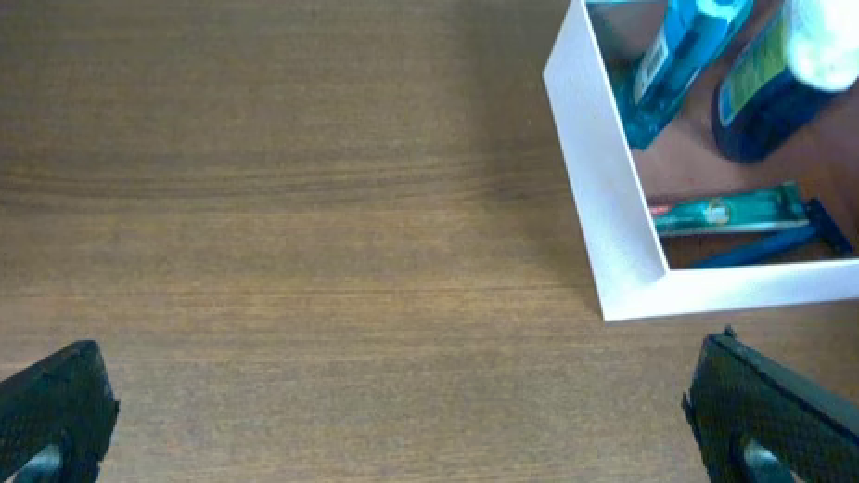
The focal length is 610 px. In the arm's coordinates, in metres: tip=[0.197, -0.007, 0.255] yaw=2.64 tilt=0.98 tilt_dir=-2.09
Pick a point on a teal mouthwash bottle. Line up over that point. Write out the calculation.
Teal mouthwash bottle: at (711, 0)
Where the gripper would land: (386, 465)
Offset right in the image ≈ 0.167 m
Offset up in the image ≈ 0.215 m
Image right, in the arm's axes = (cos(yaw), sin(yaw)) = (cos(2.64), sin(2.64)) = (-0.877, 0.481)
Image up, in the arm's axes = (-sin(yaw), cos(yaw)) = (-0.481, -0.877)
Move = offset right × image right + offset up × image up = 0.167 × (-0.877, 0.481) + 0.215 × (-0.481, -0.877) = (-0.250, -0.108) m
Target = tip + move = (0.197, -0.007) + (-0.250, -0.108) = (-0.053, -0.115) m
Length of the move = √((-0.250)² + (-0.108)²) = 0.272 m
Lined up already (within 0.02 m)? 0.272 ≥ 0.02, so no
